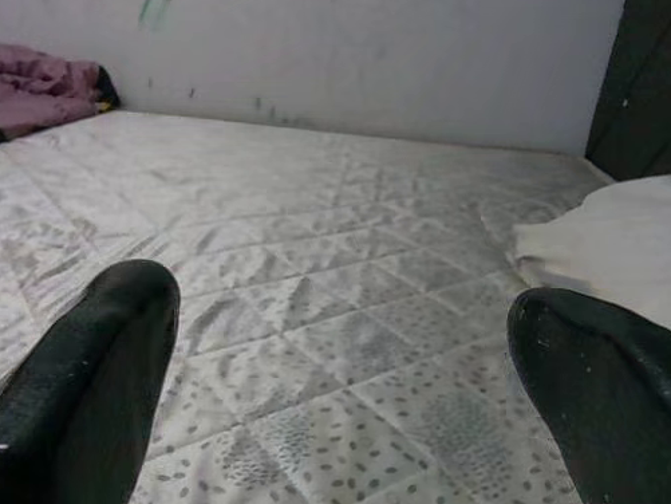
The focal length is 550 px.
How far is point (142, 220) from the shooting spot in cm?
75.2

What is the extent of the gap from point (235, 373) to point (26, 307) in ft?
0.765

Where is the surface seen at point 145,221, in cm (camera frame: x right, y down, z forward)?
(-26.7, -4.2, 74.8)

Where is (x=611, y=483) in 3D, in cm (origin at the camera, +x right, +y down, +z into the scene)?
(3.7, 3.1, 7.3)

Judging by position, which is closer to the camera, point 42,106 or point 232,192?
point 232,192

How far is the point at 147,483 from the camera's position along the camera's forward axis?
1.113 ft

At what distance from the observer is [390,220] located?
0.846 m

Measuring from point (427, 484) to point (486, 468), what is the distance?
0.163 feet

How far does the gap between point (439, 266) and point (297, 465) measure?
394mm

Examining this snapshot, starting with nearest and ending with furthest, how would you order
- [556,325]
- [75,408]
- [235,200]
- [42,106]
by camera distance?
[75,408] < [556,325] < [235,200] < [42,106]

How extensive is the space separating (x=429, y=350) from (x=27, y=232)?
52.8cm

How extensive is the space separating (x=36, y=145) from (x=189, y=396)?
35.04 inches

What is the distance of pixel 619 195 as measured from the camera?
2.024ft

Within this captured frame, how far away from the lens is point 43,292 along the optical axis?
1.793ft

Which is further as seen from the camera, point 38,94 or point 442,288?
point 38,94

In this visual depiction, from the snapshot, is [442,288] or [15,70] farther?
[15,70]

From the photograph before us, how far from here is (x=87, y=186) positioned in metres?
0.865

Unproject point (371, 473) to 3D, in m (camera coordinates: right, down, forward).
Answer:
(0.024, 0.152, 0.367)

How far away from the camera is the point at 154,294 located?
89 millimetres

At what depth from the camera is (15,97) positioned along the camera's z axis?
1342 mm

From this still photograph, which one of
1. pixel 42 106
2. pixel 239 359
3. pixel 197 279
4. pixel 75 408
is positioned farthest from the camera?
pixel 42 106

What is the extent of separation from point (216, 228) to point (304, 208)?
6.44 inches

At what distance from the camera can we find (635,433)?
0.223ft
